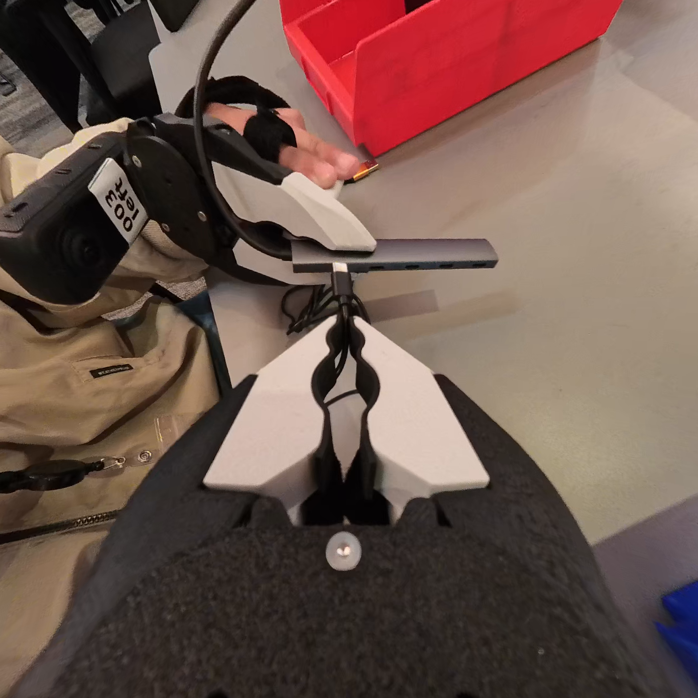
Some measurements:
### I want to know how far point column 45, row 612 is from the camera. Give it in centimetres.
Close to 19.1cm.

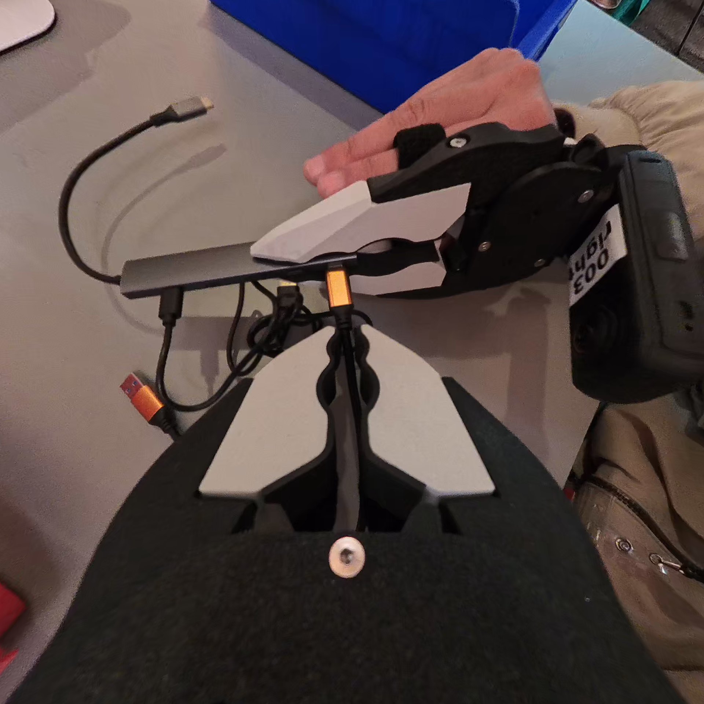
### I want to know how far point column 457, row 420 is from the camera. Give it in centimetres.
Close to 7.9cm.

